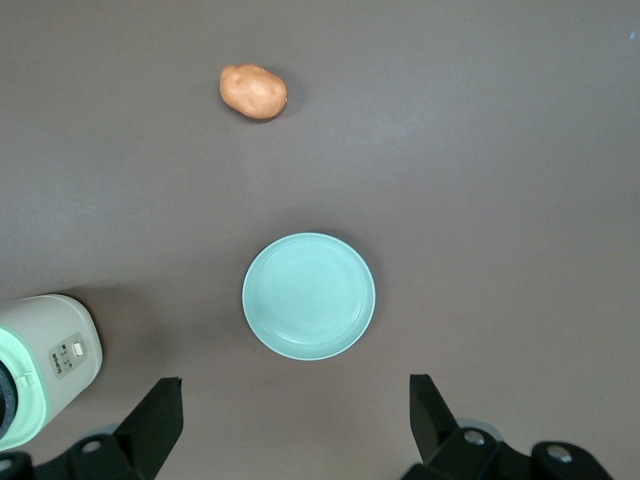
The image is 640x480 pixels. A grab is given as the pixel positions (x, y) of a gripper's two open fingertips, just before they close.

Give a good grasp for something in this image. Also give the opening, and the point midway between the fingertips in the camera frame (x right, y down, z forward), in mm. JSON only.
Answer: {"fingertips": [[241, 122], [266, 64]], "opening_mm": 86, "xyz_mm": [-98, -205, 534]}

